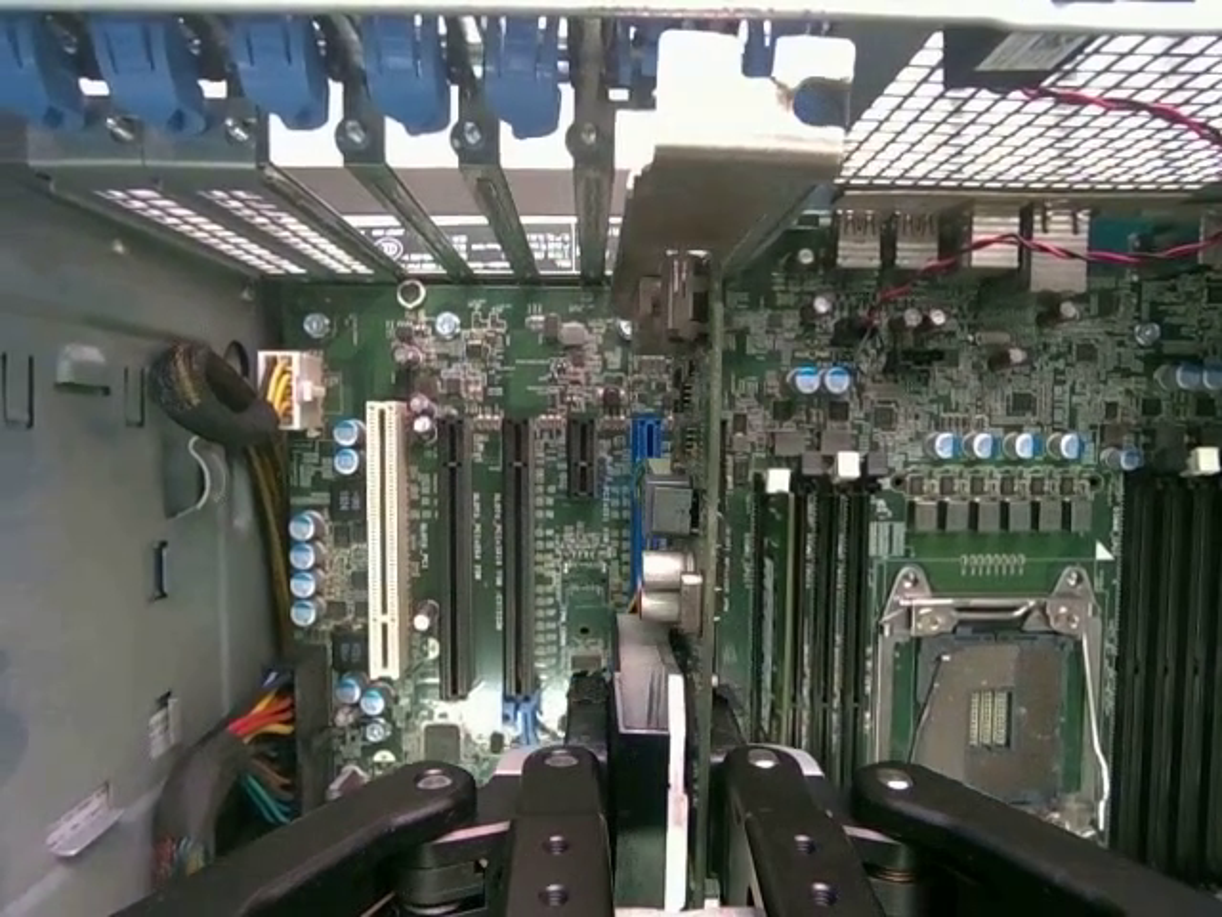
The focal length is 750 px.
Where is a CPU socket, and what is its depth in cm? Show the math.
Pixel: (986, 698)
Edge pixels: (873, 699), (1098, 699)
Size in pixels = 1098 - 873 = 225 px
Physical size ~ 7.4 cm
Distance from the camera = focal length * physical size / size in pixels = 750 * 7.4 / 225 = 24.7 cm
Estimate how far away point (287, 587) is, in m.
0.24
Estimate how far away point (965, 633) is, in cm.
24.6
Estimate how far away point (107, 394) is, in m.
0.17
